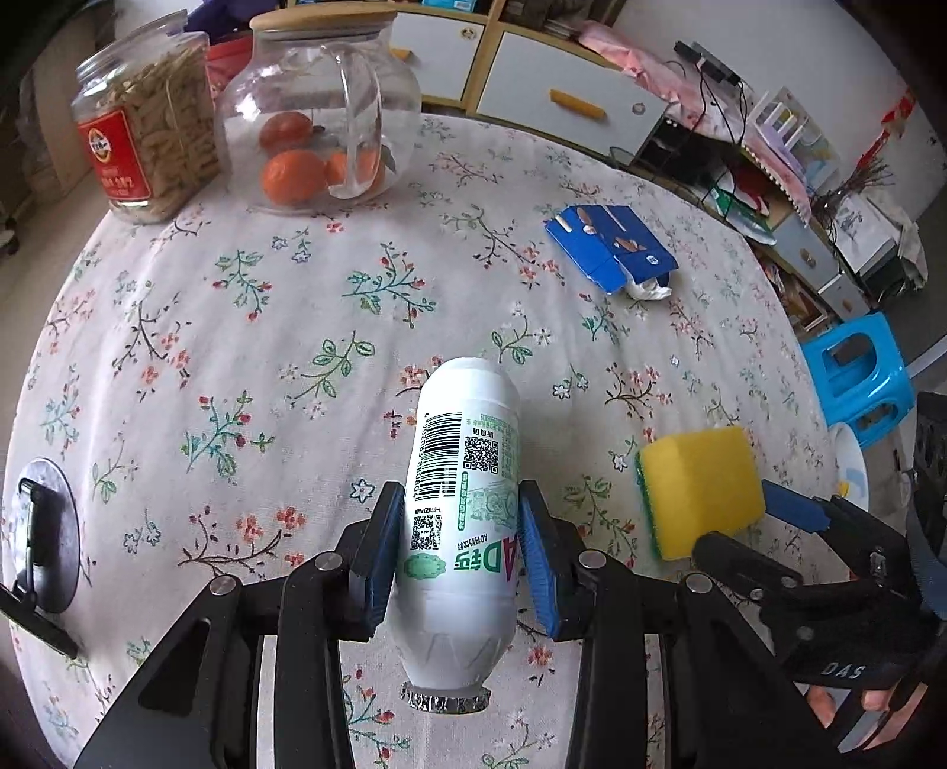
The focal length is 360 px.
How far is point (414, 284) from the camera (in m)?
0.182
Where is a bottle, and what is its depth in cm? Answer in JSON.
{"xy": [455, 578], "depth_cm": 8.0}
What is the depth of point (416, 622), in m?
0.075
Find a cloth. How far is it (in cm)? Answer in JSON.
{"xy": [228, 372], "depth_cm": 13.8}
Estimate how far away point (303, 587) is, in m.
0.062
